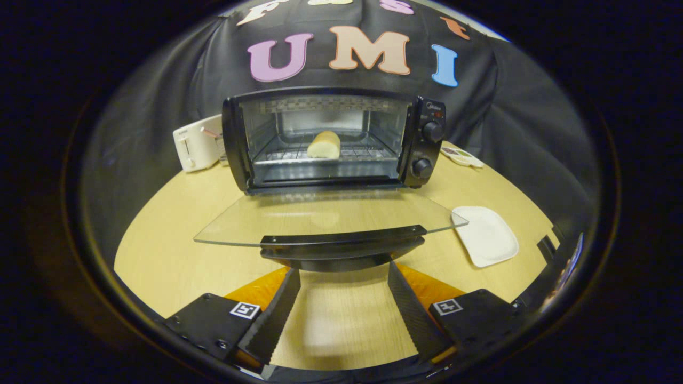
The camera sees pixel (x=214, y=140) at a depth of 14.0 in.
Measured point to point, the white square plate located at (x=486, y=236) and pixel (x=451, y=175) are 10.5 in apart.
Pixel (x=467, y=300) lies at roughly 2.4 in from the camera.
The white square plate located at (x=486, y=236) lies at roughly 8.9 in from the camera.
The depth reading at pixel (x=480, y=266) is 7.0 in.
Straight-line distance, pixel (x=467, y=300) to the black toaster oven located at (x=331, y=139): 10.8 in.
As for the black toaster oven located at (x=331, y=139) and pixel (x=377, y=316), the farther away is the black toaster oven located at (x=331, y=139).
